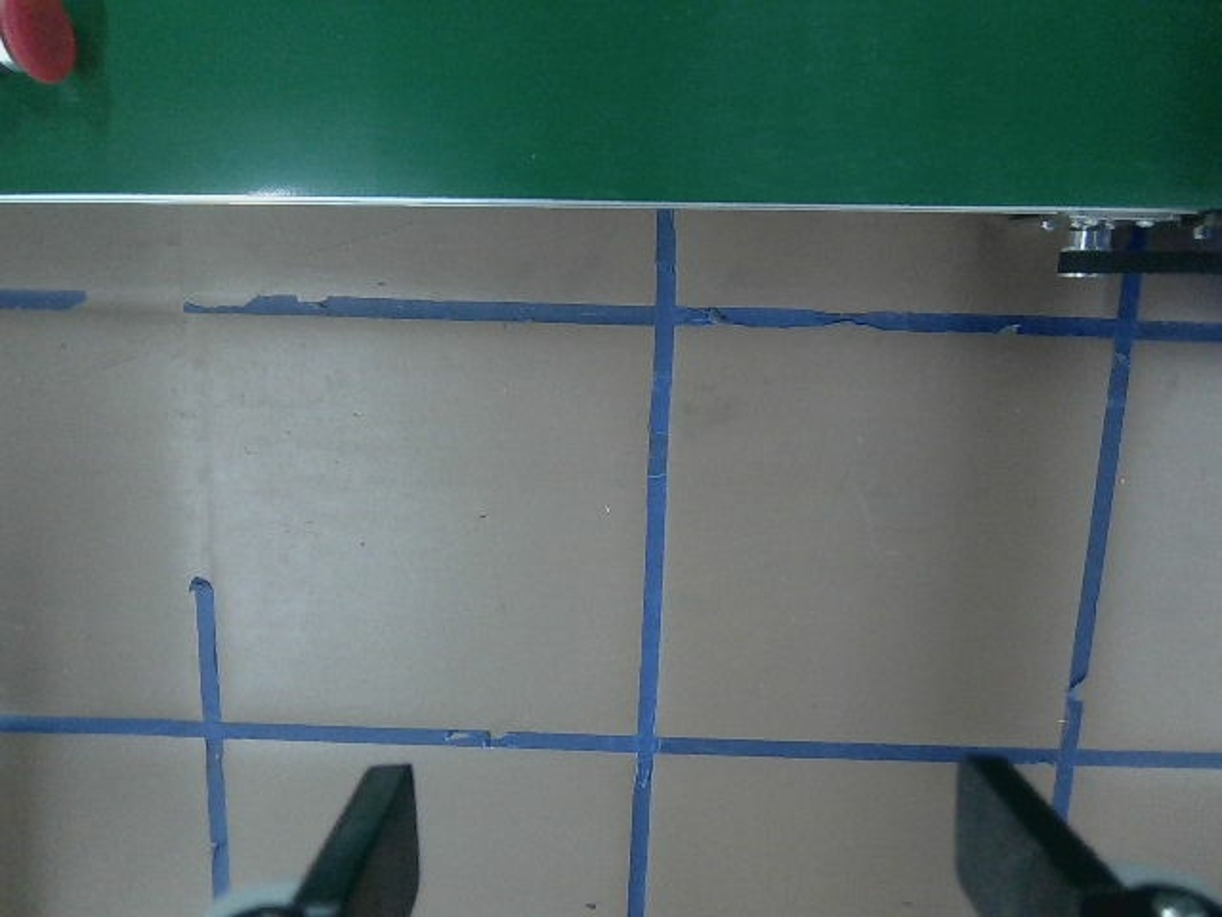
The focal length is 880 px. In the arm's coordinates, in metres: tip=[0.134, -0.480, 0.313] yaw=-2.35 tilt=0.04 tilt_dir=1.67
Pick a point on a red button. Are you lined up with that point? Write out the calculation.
Red button: pixel (41, 39)
Spot straight below the gripper: (652, 496)
Error right in the image ≈ -0.250 m
Error up in the image ≈ 0.207 m
Image right, in the arm's axes = (cos(yaw), sin(yaw)) = (cos(-2.35), sin(-2.35)) = (-0.703, -0.711)
Image up, in the arm's axes = (-sin(yaw), cos(yaw)) = (0.711, -0.703)
Move = error right × image right + error up × image up = -0.250 × (-0.703, -0.711) + 0.207 × (0.711, -0.703) = (0.323, 0.032) m
Target = tip + move = (0.134, -0.480) + (0.323, 0.032) = (0.457, -0.448) m
Distance to move = √(0.323² + 0.032²) = 0.325 m
Lined up (within 0.02 m)? 0.325 ≥ 0.02, so no
